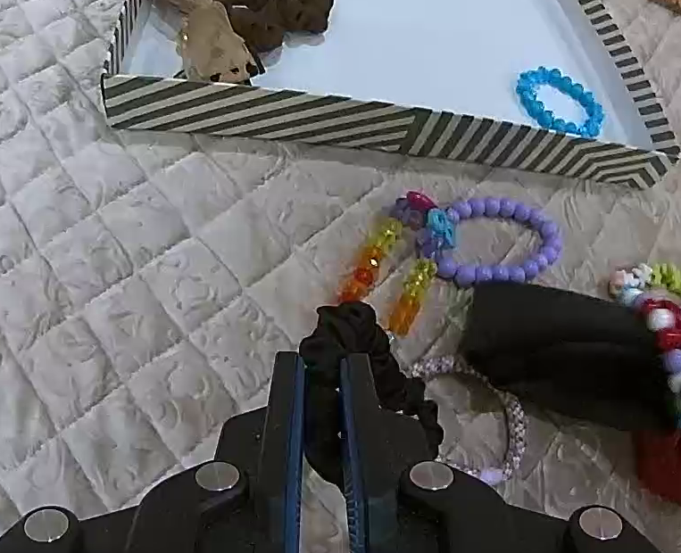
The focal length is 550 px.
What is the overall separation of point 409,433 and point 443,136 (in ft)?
0.639

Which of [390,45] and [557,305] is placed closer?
[557,305]

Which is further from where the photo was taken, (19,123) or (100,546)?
(19,123)

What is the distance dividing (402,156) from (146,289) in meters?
0.142

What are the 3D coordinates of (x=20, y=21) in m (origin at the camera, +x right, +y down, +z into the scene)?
(-0.193, -0.152, 0.265)

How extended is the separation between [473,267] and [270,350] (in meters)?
0.099

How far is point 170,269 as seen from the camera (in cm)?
21.5

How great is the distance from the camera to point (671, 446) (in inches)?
8.07

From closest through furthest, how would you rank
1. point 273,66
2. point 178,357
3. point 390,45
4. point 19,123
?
point 178,357
point 19,123
point 273,66
point 390,45

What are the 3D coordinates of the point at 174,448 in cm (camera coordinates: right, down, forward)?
(-5.8, 6.1, 18.2)

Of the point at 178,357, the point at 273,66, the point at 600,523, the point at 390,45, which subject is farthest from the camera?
the point at 390,45

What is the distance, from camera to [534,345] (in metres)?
0.205

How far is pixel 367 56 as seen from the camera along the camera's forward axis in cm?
30.2

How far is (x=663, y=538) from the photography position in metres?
0.205

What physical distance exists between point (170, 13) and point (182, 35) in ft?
0.177

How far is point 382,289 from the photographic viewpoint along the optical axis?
234mm

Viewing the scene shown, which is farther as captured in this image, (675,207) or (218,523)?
(675,207)

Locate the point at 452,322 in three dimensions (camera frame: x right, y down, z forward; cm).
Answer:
(4.9, 2.0, 23.5)

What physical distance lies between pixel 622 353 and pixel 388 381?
0.107 metres

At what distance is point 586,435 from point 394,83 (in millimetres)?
210

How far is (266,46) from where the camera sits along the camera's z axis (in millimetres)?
270

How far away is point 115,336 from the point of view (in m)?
0.195

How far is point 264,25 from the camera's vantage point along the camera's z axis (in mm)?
268
